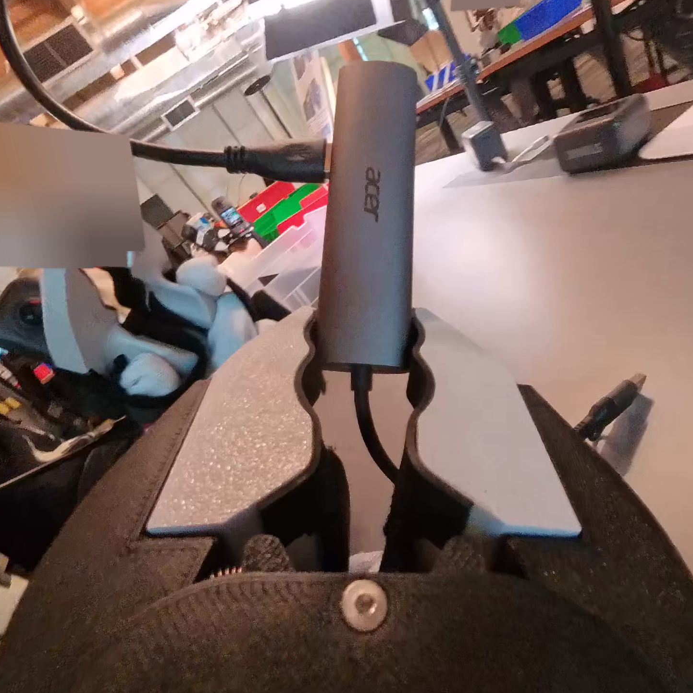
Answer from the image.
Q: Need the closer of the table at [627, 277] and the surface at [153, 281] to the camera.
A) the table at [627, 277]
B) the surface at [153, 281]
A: B) the surface at [153, 281]
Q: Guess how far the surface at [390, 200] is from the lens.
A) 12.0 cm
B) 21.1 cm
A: A) 12.0 cm
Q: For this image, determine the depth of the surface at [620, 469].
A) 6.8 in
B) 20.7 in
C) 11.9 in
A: A) 6.8 in
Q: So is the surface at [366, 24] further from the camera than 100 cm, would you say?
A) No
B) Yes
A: A) No
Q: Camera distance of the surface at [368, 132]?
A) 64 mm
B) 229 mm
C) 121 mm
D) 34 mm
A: C) 121 mm
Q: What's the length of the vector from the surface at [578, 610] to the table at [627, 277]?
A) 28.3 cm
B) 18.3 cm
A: A) 28.3 cm
